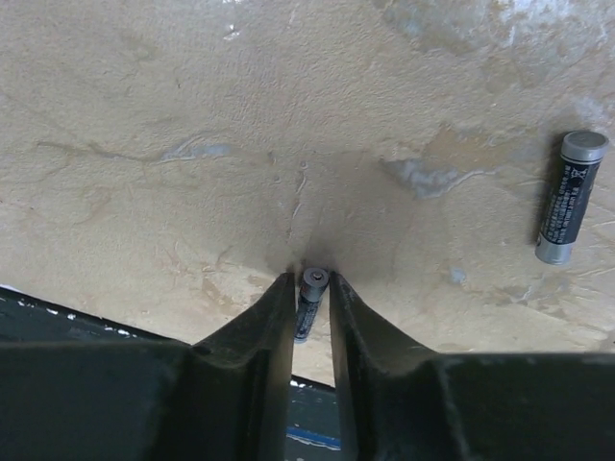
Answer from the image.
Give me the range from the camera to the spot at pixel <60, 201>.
136 millimetres

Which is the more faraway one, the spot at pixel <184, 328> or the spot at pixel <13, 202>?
The spot at pixel <184, 328>

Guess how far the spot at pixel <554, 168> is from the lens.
106 millimetres

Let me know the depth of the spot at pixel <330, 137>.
108 millimetres

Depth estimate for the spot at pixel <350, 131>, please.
106 millimetres

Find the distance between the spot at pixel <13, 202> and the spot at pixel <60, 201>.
19 millimetres

